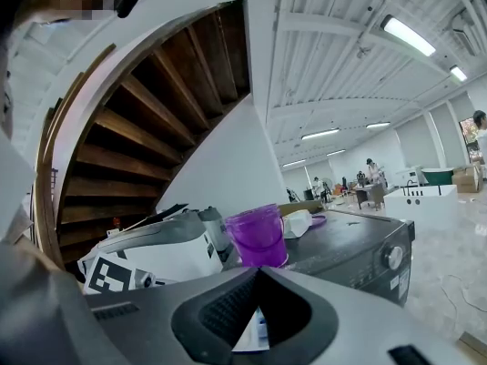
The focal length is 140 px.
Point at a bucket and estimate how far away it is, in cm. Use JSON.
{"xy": [258, 236], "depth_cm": 33.7}
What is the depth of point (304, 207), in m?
1.303
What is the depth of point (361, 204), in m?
3.974
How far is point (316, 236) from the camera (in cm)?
48.4
